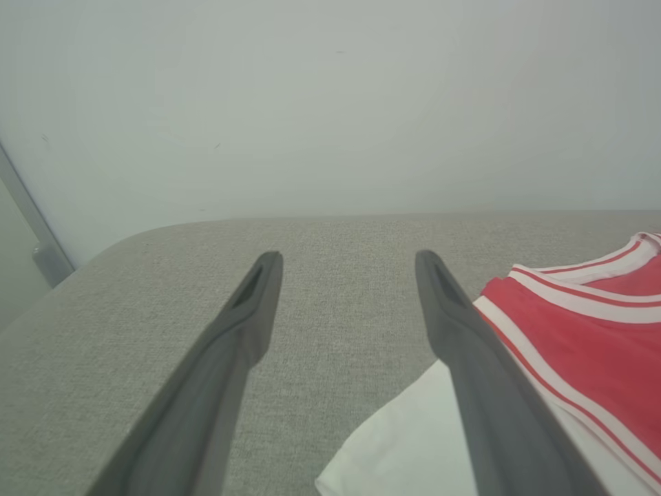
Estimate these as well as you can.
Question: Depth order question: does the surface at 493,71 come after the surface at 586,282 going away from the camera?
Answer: Yes.

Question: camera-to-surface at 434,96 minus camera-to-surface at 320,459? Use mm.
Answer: 281

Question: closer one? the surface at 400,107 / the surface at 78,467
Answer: surface at 78,467

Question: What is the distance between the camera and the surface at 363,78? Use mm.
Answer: 448

